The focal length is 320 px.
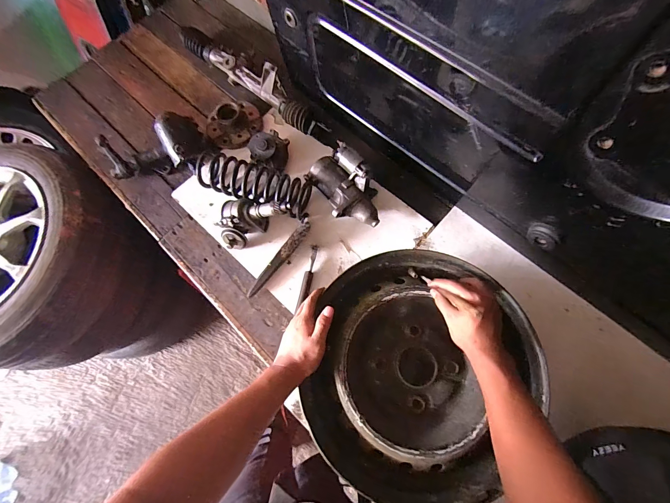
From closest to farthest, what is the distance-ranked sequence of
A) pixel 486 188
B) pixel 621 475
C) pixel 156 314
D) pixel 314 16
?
pixel 621 475, pixel 314 16, pixel 486 188, pixel 156 314

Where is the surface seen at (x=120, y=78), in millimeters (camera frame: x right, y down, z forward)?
(-596, -480, 900)

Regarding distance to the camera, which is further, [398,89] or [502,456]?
[398,89]

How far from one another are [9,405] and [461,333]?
1.767 metres

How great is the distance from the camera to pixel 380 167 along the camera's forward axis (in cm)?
80.5

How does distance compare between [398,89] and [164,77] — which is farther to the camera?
[164,77]

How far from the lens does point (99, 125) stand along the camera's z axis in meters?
0.811

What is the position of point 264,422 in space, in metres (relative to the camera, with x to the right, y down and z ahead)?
(-0.089, 0.215, 0.407)

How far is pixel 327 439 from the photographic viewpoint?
47.6 cm

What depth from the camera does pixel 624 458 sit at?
1.423 feet

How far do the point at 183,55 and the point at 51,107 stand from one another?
1.310ft

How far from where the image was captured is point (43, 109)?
896 millimetres

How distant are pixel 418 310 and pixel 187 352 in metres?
1.120

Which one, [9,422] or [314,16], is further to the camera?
[9,422]

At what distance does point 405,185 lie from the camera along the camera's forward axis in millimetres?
800

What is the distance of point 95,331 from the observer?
0.896m

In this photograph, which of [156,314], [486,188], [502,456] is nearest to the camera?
[502,456]

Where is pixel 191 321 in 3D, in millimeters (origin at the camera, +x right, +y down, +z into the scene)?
(-571, 277, 1290)

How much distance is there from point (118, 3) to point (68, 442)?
1549mm

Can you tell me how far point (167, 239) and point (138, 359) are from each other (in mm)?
819

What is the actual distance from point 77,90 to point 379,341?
105.6cm

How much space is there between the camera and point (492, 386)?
412 millimetres

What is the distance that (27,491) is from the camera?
3.898 feet
